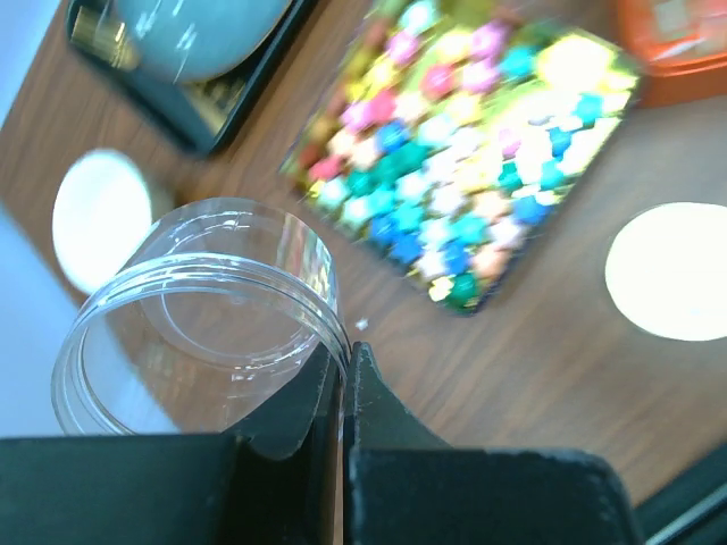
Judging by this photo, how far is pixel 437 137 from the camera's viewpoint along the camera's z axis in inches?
12.22

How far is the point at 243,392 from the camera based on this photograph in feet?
0.514

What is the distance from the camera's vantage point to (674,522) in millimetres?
277

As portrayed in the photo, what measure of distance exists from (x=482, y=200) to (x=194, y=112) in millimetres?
277

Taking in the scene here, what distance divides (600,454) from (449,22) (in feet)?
1.026

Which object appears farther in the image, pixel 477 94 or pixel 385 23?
pixel 385 23

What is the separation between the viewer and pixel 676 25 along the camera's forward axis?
10.16 inches

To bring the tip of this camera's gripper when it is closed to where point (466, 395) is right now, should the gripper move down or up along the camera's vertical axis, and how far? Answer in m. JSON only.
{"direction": "down", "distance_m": 0.063}

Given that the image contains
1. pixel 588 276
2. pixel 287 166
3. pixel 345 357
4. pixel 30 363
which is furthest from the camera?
pixel 30 363

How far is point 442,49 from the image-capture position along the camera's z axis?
1.013ft

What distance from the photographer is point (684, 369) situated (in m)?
0.273

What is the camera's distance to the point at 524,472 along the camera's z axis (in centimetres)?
3.2

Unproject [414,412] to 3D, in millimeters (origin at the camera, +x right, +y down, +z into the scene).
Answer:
(33, 104, 338)

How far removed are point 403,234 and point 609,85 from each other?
0.157m

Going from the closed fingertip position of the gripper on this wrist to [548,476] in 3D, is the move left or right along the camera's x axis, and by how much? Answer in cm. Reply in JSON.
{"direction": "right", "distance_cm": 2.1}

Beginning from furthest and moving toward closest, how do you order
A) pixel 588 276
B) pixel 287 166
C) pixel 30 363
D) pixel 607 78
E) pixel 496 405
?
pixel 30 363 > pixel 287 166 > pixel 496 405 > pixel 588 276 > pixel 607 78

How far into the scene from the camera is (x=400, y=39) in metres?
0.319

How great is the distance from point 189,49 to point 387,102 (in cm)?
19.8

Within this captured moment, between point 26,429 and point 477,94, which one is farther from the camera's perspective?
point 26,429

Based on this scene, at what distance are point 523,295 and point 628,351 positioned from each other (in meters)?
0.074

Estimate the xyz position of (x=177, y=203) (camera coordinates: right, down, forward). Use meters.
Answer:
(-0.182, -0.068, 0.416)

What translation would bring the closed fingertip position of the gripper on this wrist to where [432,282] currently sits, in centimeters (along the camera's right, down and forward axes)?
(5.2, -2.0, 16.7)

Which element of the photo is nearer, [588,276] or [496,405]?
[588,276]

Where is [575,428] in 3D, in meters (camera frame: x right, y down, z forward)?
(0.138, 0.103, 0.297)

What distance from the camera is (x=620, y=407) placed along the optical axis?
286mm

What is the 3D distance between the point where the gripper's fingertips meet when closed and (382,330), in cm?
19.9

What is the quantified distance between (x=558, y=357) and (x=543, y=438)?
0.192ft
